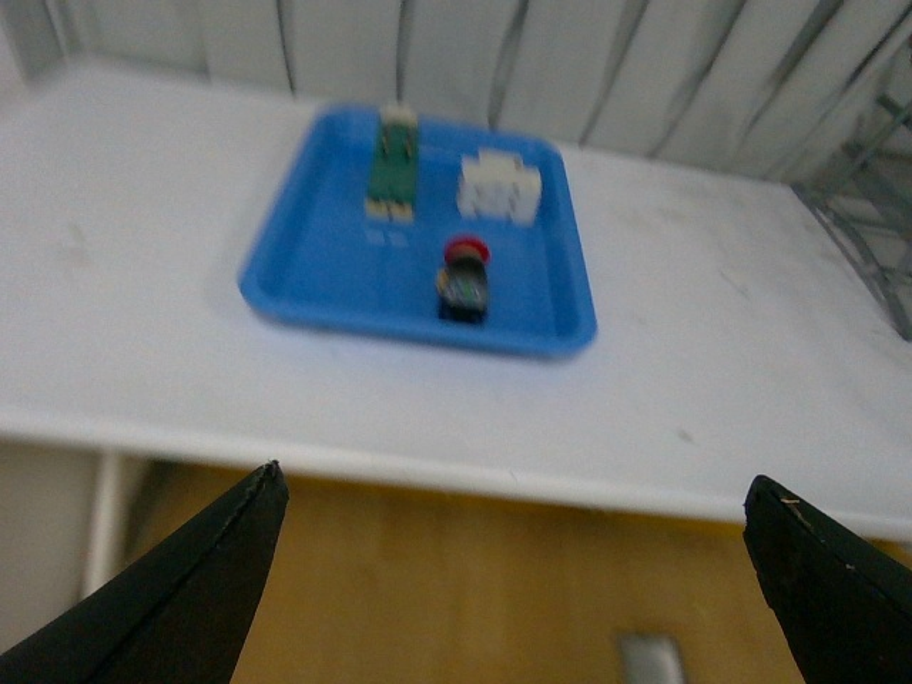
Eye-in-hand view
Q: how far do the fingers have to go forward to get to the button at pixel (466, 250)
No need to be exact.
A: 14 inches.
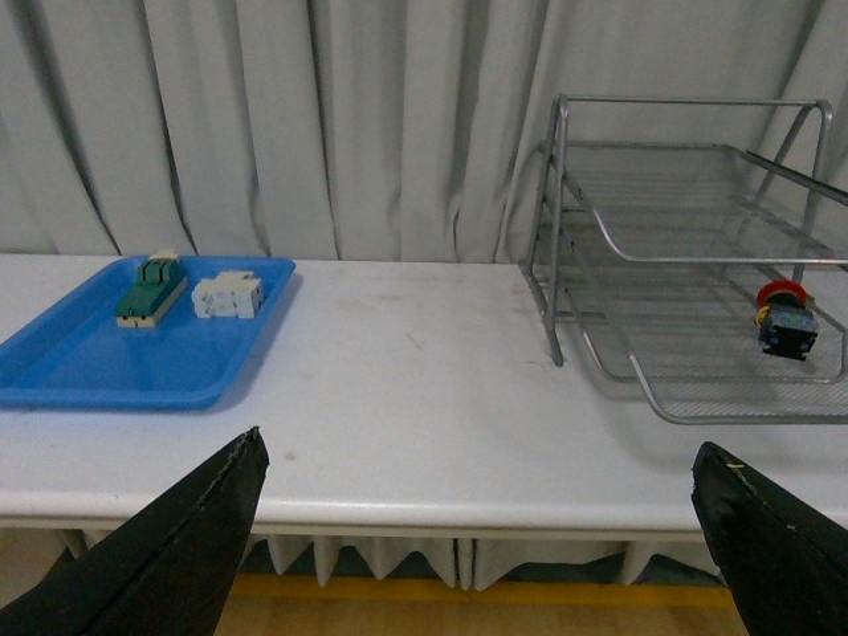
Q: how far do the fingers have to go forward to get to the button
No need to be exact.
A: 12 inches.
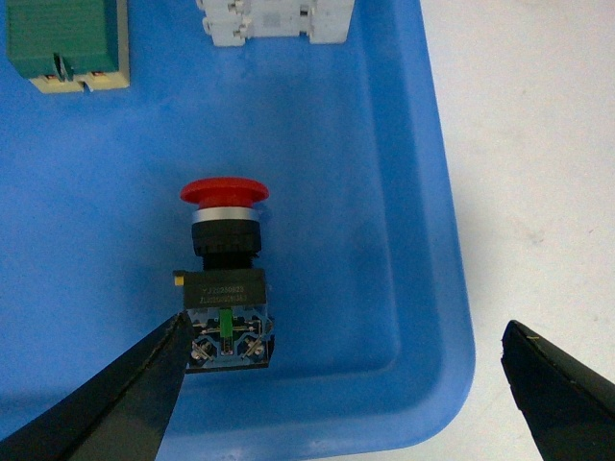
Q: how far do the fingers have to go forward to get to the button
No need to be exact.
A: 2 inches.
